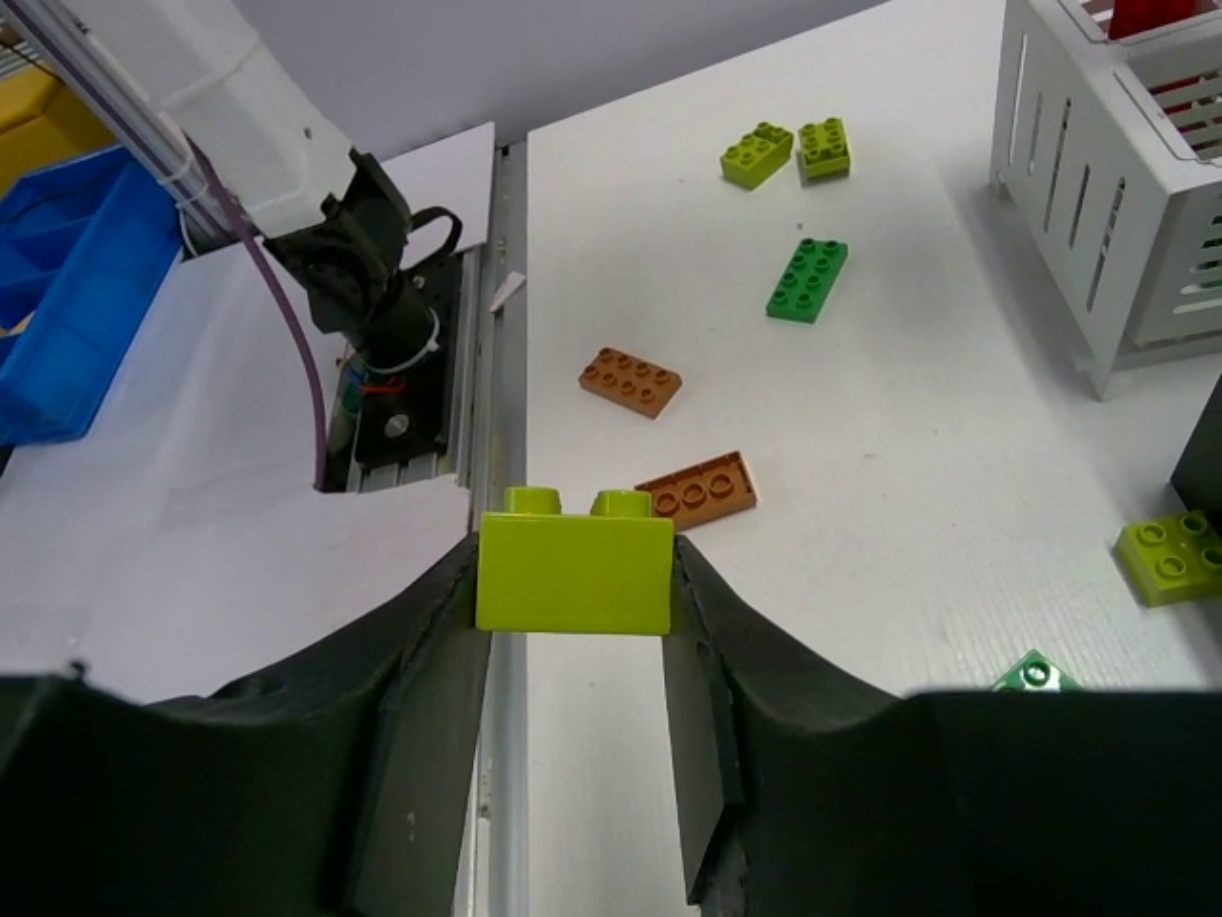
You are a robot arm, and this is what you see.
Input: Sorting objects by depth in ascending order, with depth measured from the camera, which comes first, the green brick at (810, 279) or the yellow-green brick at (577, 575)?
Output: the yellow-green brick
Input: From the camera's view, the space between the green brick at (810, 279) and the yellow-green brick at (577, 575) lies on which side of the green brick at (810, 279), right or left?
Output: left
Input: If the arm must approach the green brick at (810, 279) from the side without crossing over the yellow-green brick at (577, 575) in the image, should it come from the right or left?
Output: right
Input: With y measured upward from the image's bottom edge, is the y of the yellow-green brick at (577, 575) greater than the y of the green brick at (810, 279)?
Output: no
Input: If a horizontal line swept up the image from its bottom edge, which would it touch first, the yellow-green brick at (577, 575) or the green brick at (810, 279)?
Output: the yellow-green brick
